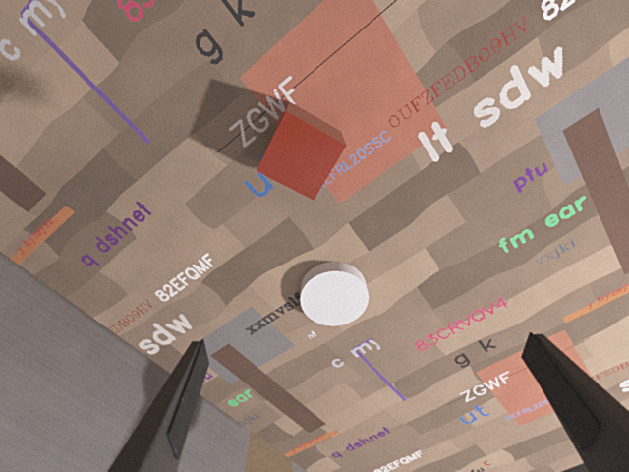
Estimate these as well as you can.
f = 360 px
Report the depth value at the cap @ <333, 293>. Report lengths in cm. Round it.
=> 25 cm
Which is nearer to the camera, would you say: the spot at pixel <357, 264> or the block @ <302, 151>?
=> the block @ <302, 151>
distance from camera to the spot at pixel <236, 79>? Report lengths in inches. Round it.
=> 8 in
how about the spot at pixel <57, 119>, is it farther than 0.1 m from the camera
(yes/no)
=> yes
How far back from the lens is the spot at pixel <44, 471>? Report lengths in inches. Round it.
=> 17 in
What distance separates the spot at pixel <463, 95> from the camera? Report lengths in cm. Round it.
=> 20 cm
